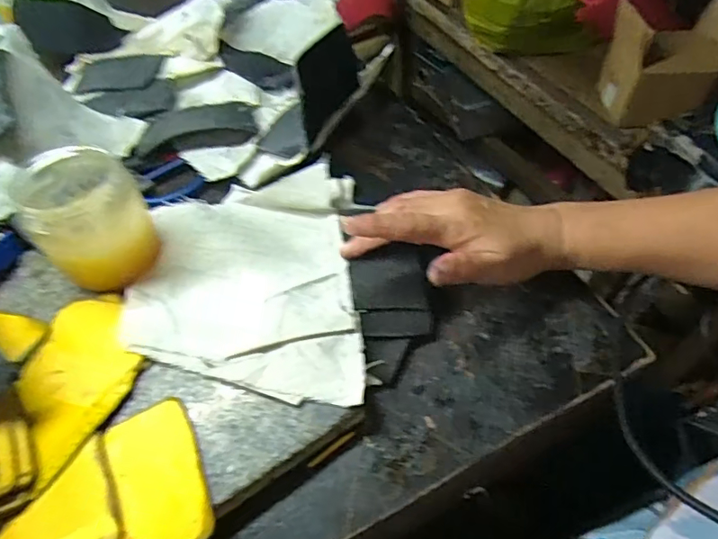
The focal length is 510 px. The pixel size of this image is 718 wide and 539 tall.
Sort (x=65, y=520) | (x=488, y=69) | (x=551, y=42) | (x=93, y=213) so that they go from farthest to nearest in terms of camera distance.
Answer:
(x=488, y=69), (x=551, y=42), (x=93, y=213), (x=65, y=520)

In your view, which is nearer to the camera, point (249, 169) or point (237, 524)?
point (237, 524)

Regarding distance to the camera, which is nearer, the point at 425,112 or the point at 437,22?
the point at 437,22

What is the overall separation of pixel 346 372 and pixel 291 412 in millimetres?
43

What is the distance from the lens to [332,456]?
12.54 inches

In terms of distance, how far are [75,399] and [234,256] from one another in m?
0.14

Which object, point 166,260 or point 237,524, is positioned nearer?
point 237,524

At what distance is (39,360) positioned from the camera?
341 mm

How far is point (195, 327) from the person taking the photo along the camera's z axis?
0.35 meters

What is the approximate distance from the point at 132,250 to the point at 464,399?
25.6 cm

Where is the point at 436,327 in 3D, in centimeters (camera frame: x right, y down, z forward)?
(5.5, 4.2, 36.4)

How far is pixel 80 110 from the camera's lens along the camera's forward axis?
1.666 ft

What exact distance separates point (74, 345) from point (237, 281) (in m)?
0.12

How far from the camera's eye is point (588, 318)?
0.36m

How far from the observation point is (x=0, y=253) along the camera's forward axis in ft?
1.30

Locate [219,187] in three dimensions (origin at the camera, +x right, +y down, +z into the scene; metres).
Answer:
(-0.129, -0.076, 0.480)

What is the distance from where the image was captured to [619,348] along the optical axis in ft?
1.15

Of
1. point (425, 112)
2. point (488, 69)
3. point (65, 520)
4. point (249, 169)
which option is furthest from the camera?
point (425, 112)

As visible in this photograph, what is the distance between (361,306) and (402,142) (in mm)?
209

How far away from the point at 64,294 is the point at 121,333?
2.94 inches

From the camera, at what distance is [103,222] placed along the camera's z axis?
0.34 m

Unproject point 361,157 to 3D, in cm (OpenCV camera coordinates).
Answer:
(0.2, -10.5, 48.7)

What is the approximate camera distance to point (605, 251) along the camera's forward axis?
354 mm
